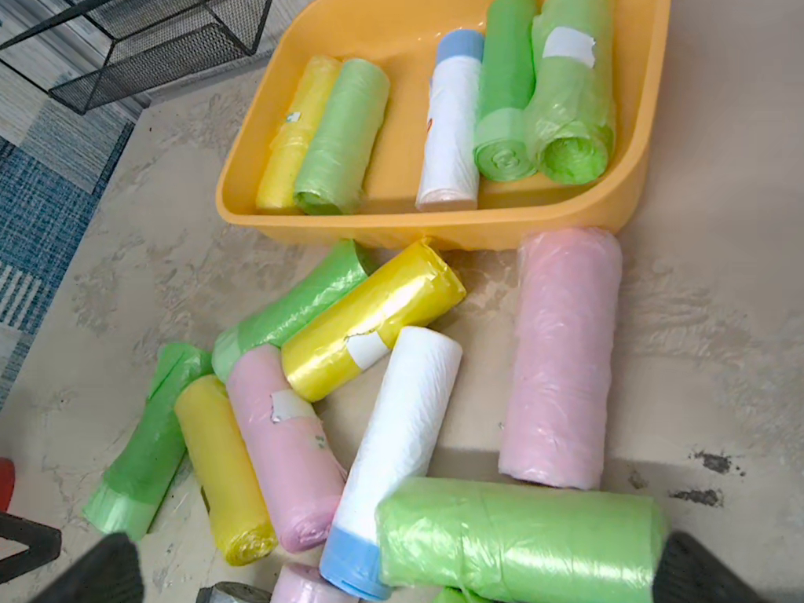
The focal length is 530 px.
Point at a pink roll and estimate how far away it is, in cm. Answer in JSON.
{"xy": [570, 262], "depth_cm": 29.8}
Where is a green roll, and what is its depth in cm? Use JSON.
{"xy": [564, 550], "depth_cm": 24.3}
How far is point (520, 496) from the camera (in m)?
0.265
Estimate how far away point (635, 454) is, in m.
0.285
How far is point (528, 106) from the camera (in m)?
0.352
